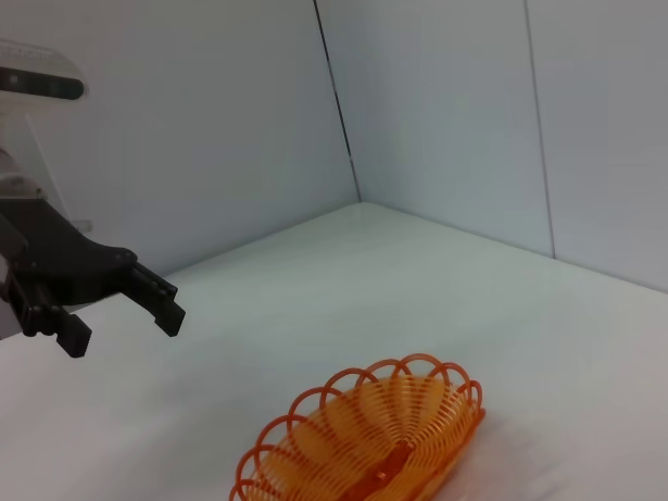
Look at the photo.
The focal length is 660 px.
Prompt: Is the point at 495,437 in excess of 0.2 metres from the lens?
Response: Yep.

